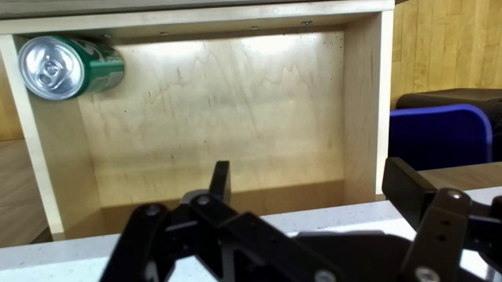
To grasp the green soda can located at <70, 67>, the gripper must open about 5.2 cm.
